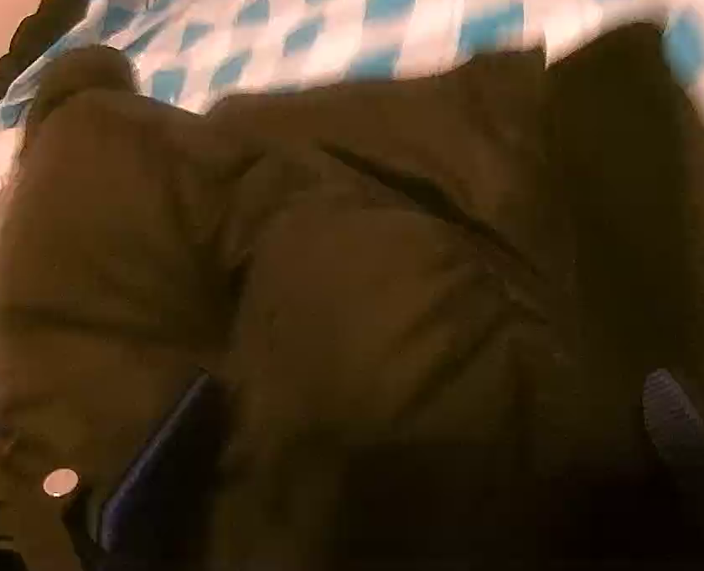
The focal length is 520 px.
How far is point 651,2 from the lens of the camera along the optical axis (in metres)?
0.239

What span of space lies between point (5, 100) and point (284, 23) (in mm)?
487

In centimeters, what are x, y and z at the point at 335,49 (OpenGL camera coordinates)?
(-2.1, 22.8, -46.7)

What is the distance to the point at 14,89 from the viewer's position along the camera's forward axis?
0.645 metres

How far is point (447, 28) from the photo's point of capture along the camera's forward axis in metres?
0.375

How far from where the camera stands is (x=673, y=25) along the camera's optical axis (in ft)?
0.714

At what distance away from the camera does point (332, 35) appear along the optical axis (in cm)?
48.7

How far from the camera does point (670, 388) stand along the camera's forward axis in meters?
0.092

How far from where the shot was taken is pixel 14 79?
2.226 ft

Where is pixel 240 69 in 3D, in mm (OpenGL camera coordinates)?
(-140, 252, -566)

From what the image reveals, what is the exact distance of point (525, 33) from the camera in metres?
0.310

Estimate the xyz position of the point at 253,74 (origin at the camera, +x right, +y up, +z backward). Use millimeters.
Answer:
(-117, 232, -537)

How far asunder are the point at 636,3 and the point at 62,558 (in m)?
0.360

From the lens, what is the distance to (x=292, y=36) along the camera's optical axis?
1.755ft
